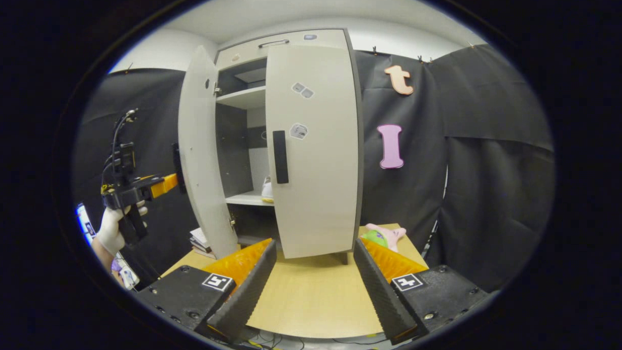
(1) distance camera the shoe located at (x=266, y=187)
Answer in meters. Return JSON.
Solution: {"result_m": 0.551}
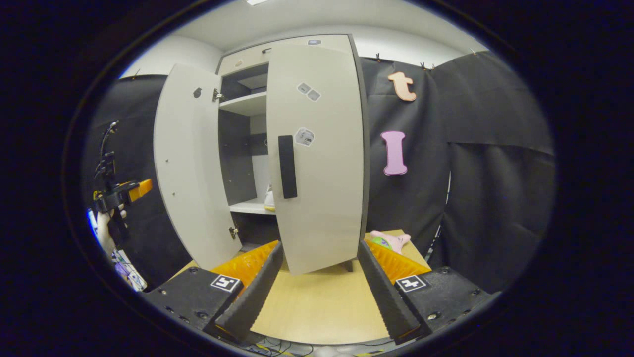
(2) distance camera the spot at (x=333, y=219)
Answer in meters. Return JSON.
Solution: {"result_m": 0.428}
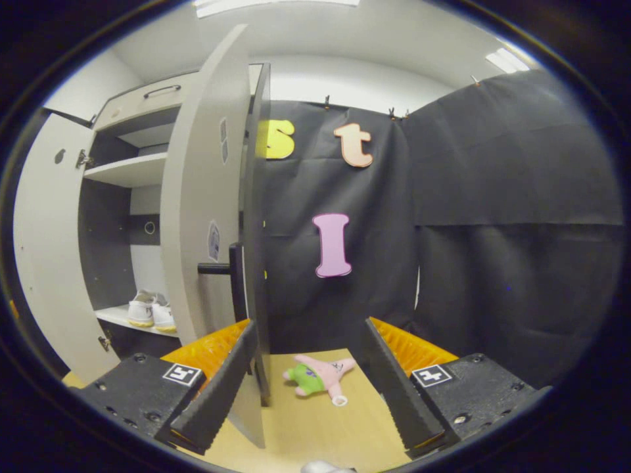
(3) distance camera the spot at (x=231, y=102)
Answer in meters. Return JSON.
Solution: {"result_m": 0.212}
